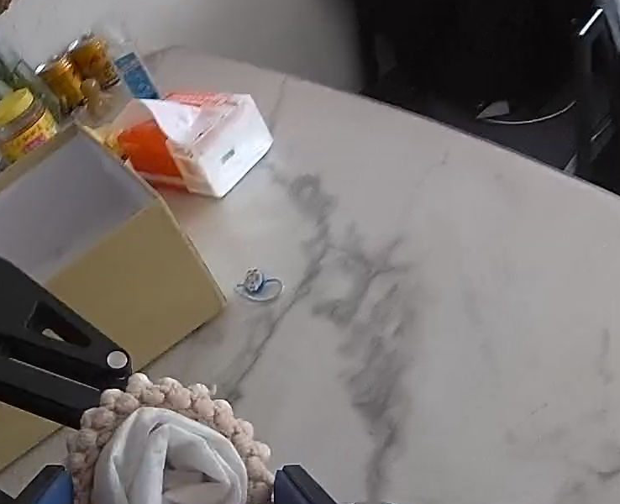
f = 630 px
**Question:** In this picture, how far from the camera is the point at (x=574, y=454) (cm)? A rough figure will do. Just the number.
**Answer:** 32

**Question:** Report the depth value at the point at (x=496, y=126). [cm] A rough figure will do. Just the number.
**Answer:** 109

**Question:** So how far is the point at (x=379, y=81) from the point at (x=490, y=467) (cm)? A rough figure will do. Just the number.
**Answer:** 106

